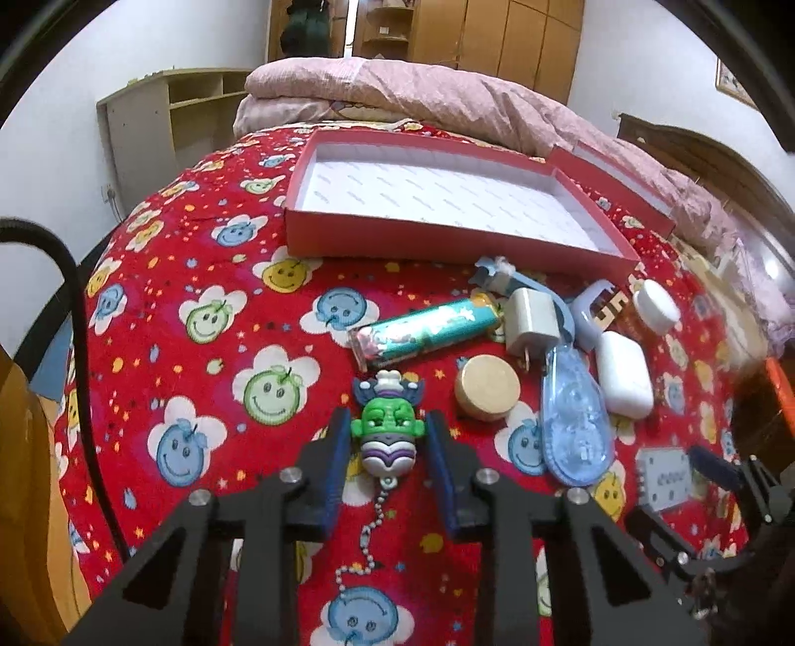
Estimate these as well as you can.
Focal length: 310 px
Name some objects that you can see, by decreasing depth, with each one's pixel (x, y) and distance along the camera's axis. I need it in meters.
- red box: [312, 232]; 0.160 m
- white power adapter: [531, 328]; 0.138 m
- white power adapter: [624, 380]; 0.131 m
- round wooden cap: [487, 387]; 0.131 m
- blue correction tape: [578, 443]; 0.117 m

